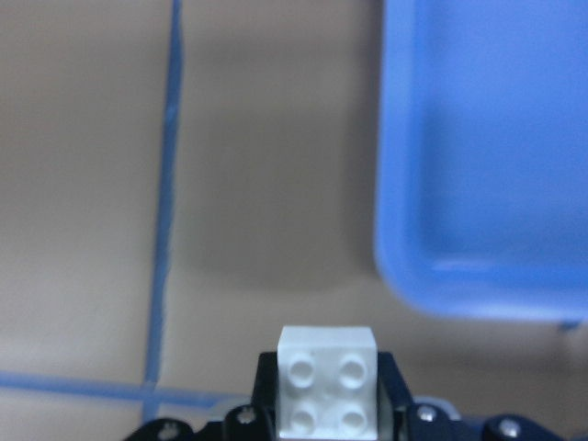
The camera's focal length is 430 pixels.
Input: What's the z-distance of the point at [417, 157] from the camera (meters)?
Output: Roughly 0.241 meters.
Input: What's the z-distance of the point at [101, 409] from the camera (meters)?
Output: Roughly 0.266 meters.
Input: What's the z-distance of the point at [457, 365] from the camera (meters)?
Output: Roughly 0.243 meters.
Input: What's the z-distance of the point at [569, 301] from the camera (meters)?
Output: Roughly 0.206 meters.
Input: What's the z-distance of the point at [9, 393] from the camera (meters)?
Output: Roughly 0.272 meters.
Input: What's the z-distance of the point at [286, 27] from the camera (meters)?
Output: Roughly 0.254 meters.
